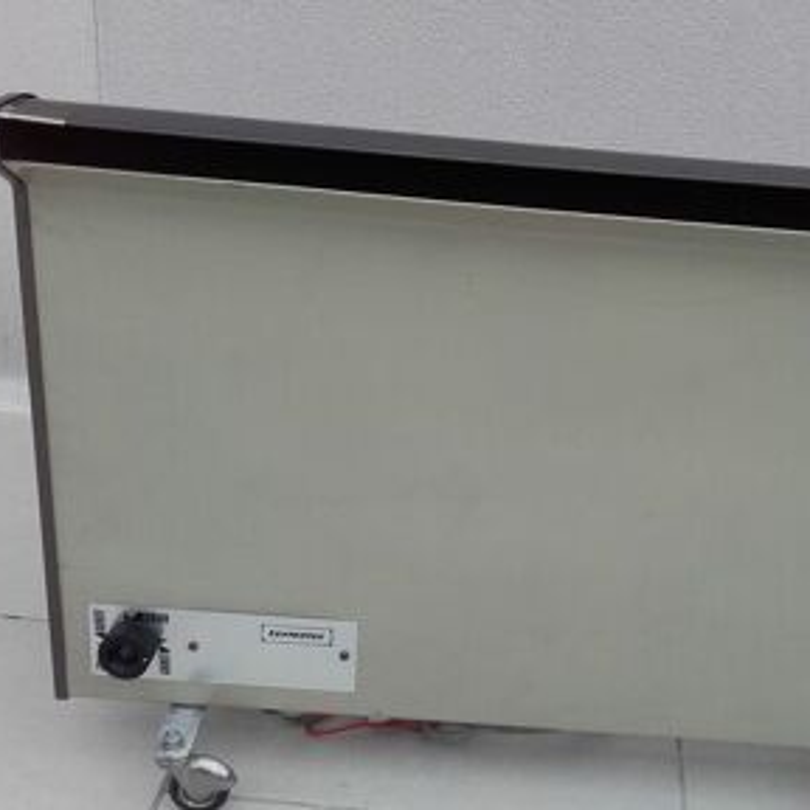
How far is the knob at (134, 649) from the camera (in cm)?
87.1
